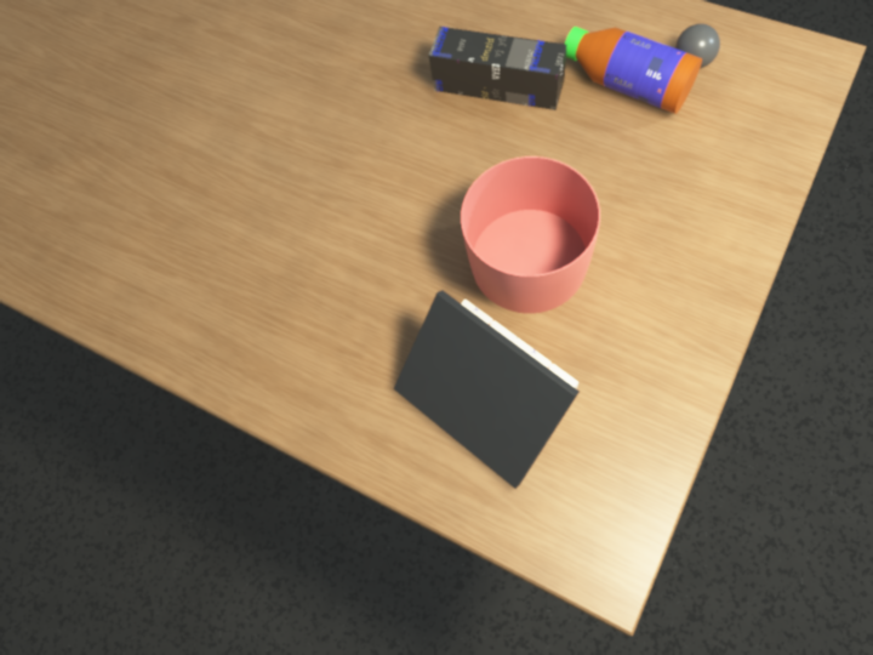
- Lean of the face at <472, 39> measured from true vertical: 90 deg
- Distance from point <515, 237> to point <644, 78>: 0.197 m
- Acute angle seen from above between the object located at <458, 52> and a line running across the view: 16 deg
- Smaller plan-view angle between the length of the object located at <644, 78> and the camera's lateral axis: 32 deg
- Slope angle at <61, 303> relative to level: 0 deg
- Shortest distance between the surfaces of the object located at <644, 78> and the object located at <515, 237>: 0.144 m
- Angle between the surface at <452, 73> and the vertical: 0 deg
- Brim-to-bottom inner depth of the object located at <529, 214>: 0.080 m
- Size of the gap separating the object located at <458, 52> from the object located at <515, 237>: 0.118 m
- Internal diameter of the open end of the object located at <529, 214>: 0.113 m
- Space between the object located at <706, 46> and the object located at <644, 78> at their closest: 0.006 m
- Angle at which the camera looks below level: 67 deg
